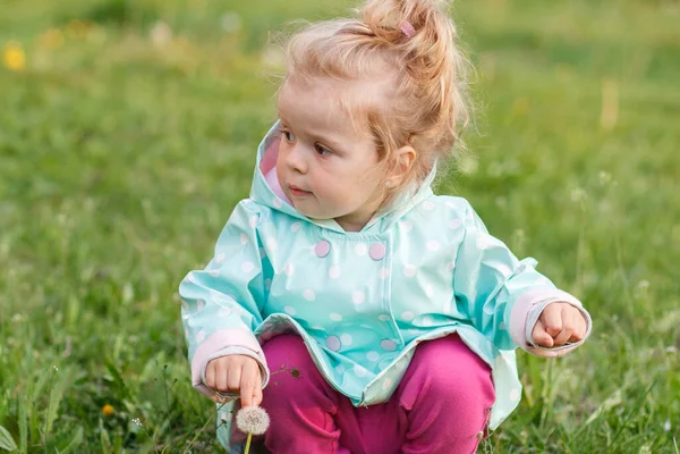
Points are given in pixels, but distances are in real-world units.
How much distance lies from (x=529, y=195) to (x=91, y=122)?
7.73 feet

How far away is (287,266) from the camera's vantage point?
7.09ft

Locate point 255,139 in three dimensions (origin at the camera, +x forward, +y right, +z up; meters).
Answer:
(5.61, -0.47, 0.48)

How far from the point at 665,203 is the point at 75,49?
4481 mm

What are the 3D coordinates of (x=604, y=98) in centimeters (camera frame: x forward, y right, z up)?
(757, 197, 96)

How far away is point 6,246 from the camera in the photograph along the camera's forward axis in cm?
381

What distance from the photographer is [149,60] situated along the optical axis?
7.11 meters

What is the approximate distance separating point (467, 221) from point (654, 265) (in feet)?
6.96

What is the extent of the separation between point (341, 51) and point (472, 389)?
74cm

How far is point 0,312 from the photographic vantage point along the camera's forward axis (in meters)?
3.12

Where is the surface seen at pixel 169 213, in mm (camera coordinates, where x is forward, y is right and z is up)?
(4348, -729, 56)

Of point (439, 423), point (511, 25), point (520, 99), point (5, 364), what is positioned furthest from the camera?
point (511, 25)

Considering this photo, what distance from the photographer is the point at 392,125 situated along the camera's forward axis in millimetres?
2131

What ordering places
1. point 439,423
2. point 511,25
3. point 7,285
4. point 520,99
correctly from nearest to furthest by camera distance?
point 439,423, point 7,285, point 520,99, point 511,25

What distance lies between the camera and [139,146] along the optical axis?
16.9 ft

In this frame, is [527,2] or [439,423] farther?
[527,2]

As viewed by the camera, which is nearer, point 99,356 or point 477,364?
point 477,364

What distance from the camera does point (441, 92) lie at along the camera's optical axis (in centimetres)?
217

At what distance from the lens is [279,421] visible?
211cm

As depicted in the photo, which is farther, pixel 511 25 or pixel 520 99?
pixel 511 25

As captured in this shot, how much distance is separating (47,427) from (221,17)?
7.96m

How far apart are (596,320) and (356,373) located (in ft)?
4.95

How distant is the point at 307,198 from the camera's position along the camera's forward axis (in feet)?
7.01
